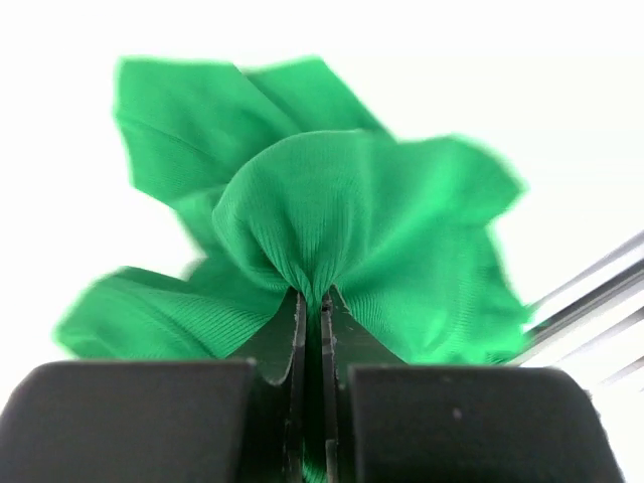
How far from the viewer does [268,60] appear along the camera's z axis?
0.874ft

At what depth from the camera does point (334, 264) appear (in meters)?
0.144

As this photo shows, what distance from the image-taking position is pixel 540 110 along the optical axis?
0.265 meters

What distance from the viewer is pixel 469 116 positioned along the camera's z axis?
0.266 metres

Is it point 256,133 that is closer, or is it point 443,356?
point 443,356

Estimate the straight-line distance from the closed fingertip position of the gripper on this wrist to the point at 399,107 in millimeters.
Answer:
172

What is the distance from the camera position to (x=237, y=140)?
25.9 cm

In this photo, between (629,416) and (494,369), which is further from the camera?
(629,416)

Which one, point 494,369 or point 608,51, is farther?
point 608,51

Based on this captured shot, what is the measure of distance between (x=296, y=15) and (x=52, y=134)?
0.189m

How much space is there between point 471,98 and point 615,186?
0.117m

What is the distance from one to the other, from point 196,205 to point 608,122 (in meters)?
0.285

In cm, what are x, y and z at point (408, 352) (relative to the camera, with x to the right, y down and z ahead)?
(3.7, 4.7, 17.2)

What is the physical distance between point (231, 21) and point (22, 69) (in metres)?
0.149

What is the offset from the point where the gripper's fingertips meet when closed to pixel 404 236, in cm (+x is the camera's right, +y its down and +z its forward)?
(3.8, -2.3, 2.7)

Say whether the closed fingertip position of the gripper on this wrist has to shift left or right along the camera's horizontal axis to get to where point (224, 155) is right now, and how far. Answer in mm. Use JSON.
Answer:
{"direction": "left", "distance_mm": 63}

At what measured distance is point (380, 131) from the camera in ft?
0.873

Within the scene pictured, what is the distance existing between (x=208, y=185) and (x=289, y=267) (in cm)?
14.7

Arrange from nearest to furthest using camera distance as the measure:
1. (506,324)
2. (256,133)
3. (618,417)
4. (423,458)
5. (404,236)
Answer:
1. (423,458)
2. (404,236)
3. (506,324)
4. (256,133)
5. (618,417)

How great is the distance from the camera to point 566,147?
0.874 ft

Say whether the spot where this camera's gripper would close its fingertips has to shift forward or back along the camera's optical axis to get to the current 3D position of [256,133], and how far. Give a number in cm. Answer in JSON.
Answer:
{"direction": "forward", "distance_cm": 10.9}

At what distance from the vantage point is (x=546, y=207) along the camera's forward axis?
26.9cm

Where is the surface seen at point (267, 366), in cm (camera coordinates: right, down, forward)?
(-1.1, 2.3, 7.4)

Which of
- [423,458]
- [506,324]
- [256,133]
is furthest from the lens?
[256,133]

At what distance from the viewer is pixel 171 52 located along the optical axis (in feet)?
0.877

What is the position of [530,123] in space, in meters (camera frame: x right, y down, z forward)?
(0.142, -0.083, 0.266)

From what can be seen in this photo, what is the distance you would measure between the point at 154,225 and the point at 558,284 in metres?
0.287
